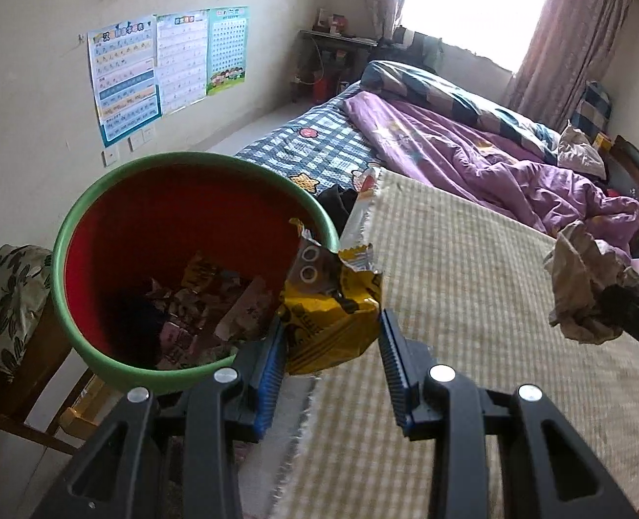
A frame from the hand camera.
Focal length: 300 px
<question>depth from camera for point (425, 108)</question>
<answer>~144.2 centimetres</answer>
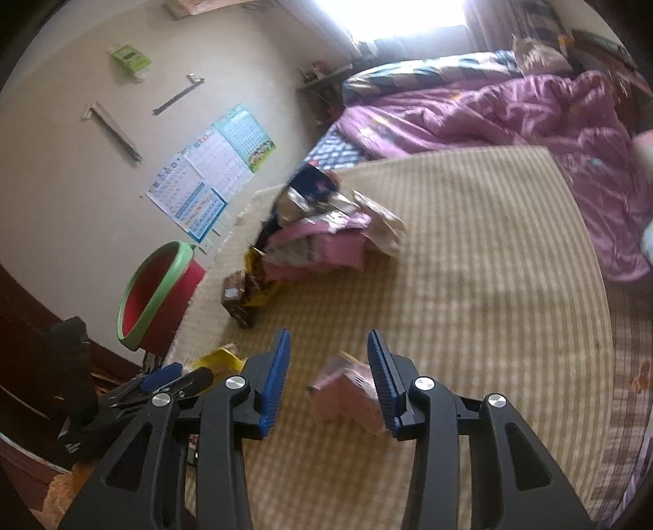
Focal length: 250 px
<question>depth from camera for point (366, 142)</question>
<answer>~107.1 centimetres</answer>
